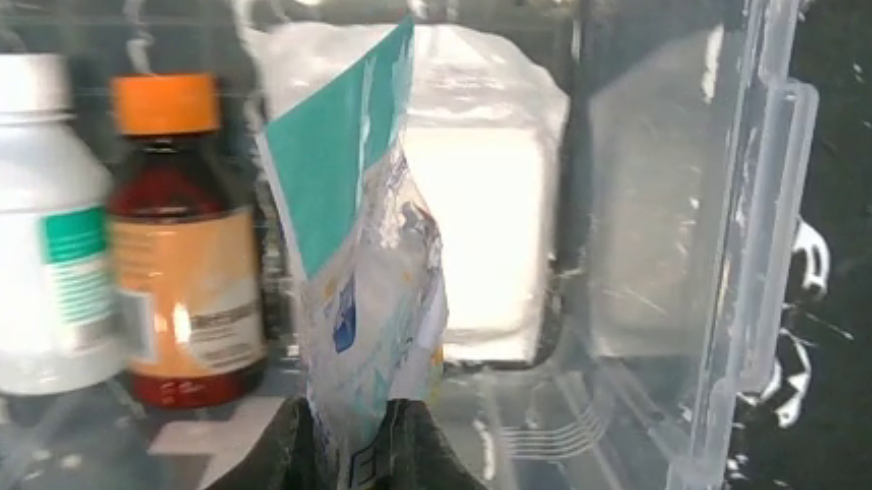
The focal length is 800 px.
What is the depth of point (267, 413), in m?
0.246
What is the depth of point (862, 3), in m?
0.252
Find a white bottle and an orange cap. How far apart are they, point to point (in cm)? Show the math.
White bottle: pixel (25, 194), depth ≈ 22.6 cm
Orange cap: pixel (151, 104), depth ≈ 22.4 cm
Gap in the image plane ≈ 4.4 cm
Depth gap = 22.6 - 22.4 = 0.2 cm
Total distance = √(gap in the image plane² + depth gap²) = √(4.4² + 0.2²) = 4.4 cm
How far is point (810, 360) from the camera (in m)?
0.293
